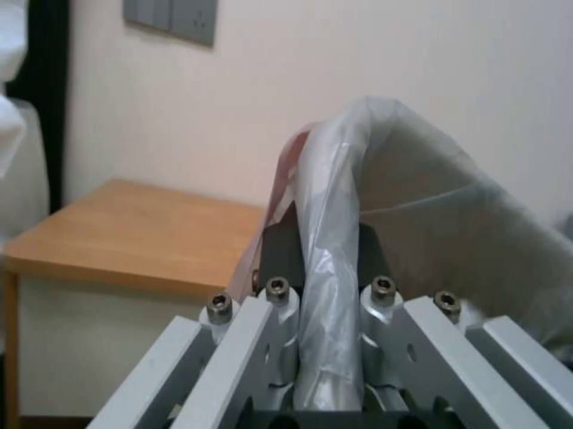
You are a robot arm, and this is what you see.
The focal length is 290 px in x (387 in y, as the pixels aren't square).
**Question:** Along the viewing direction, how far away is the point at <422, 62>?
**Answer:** 692 mm

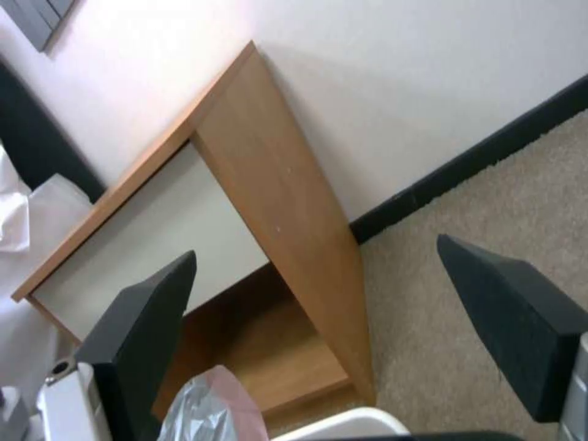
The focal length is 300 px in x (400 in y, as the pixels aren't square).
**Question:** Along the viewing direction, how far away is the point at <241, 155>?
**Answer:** 385 mm

